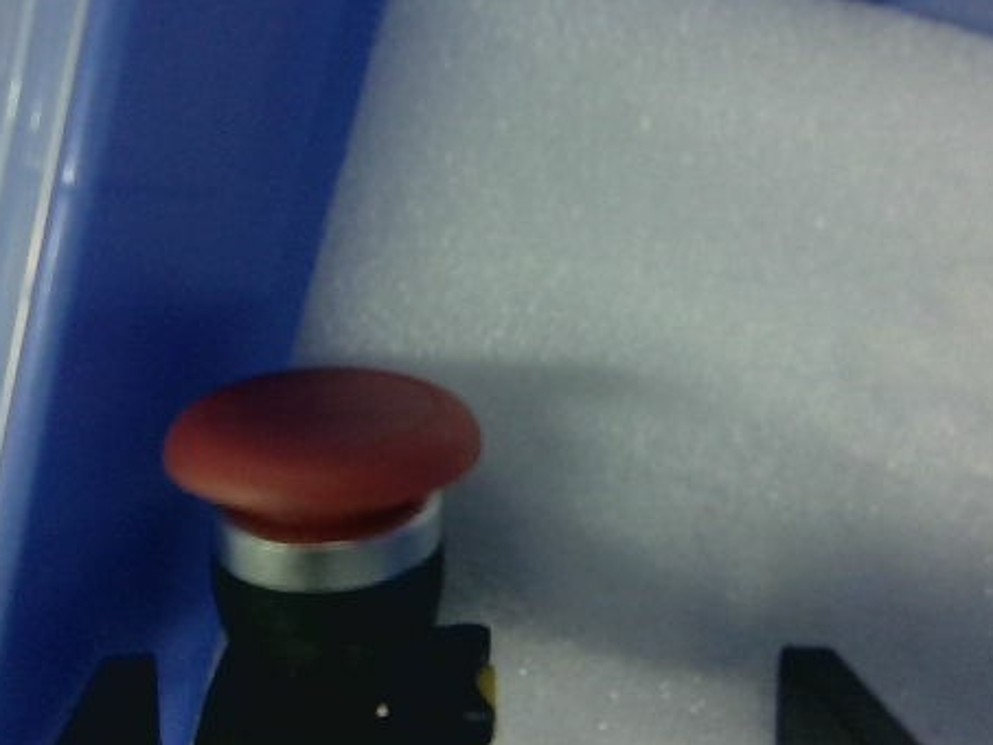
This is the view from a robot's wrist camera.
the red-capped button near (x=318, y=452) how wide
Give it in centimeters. 3.7 cm.
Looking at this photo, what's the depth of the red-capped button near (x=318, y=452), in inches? 4.6 in.
